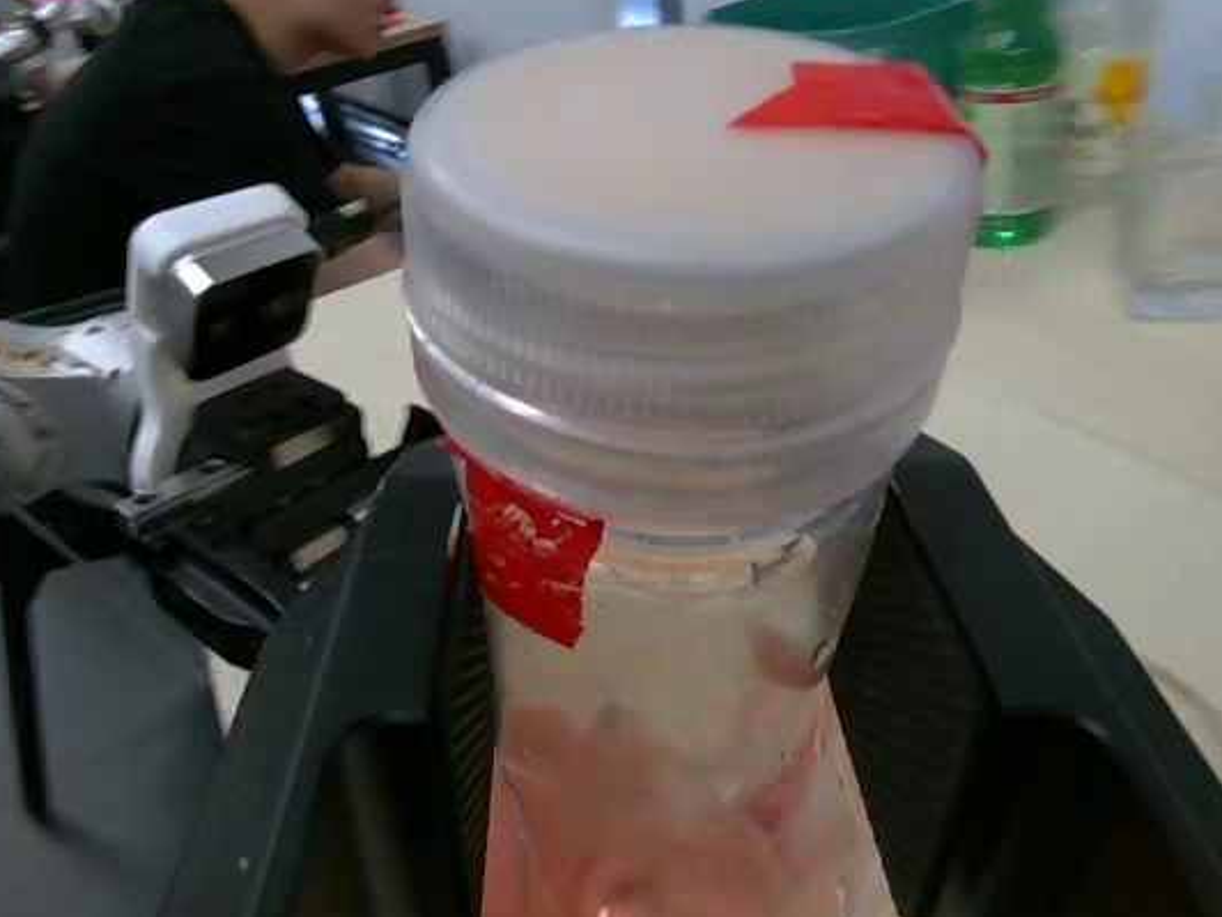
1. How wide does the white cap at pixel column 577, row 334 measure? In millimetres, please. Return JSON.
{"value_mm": 36}
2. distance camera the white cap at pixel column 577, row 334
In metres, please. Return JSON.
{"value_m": 0.054}
